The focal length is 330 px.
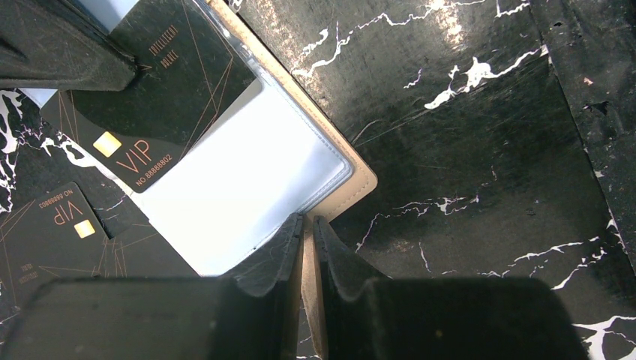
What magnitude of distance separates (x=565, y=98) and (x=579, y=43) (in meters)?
0.020

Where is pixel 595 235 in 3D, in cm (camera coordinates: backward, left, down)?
(-13.0, -11.5, 2.1)

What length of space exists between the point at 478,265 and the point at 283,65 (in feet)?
0.399

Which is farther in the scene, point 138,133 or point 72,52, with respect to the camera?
point 138,133

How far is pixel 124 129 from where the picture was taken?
149 millimetres

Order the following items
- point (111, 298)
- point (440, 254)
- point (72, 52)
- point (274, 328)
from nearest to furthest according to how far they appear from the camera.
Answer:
point (111, 298)
point (274, 328)
point (72, 52)
point (440, 254)

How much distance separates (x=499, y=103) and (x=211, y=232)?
141 mm

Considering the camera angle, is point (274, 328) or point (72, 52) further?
point (72, 52)

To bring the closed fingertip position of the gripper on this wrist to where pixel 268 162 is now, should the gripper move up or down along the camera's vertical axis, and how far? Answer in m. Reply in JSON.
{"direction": "up", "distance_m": 0.027}

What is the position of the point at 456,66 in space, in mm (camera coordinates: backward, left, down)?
(-122, -55, -44)

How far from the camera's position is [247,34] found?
0.132 meters

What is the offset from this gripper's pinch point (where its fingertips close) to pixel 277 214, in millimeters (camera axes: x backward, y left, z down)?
(-3, 14, -3)

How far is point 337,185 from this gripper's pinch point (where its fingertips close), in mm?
23

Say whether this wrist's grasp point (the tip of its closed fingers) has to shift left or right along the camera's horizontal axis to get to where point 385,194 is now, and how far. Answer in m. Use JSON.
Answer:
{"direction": "right", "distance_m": 0.035}

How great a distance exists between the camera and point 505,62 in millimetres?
118

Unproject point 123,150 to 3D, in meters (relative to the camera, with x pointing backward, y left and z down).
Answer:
(-0.153, 0.090, -0.016)

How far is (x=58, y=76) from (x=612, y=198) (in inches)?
8.83

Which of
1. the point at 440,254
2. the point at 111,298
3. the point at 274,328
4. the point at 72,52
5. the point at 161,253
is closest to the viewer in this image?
the point at 111,298

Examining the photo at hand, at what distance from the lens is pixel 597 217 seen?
0.128m

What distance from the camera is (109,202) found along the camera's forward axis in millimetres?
176

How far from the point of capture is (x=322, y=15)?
12.6 centimetres

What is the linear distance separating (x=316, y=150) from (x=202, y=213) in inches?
2.61

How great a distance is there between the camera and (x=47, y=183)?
0.181 m

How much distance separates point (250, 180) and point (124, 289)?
11.8 cm

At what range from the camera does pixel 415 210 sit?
0.466ft

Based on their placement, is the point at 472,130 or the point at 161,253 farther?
the point at 161,253

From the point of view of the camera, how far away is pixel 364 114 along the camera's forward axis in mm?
134
